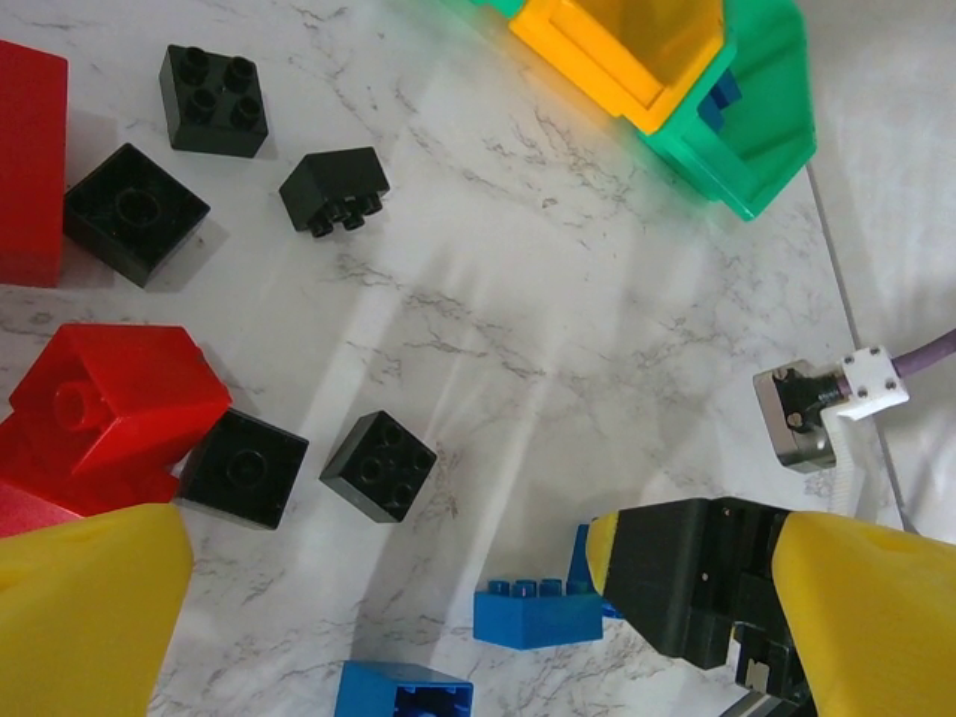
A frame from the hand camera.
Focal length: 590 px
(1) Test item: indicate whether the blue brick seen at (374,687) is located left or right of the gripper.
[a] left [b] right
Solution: [a] left
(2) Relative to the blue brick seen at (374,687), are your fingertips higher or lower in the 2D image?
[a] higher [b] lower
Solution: [a] higher
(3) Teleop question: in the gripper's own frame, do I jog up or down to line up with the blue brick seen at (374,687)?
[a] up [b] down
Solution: [b] down
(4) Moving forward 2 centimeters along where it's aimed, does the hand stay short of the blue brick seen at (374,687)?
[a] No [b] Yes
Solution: [b] Yes
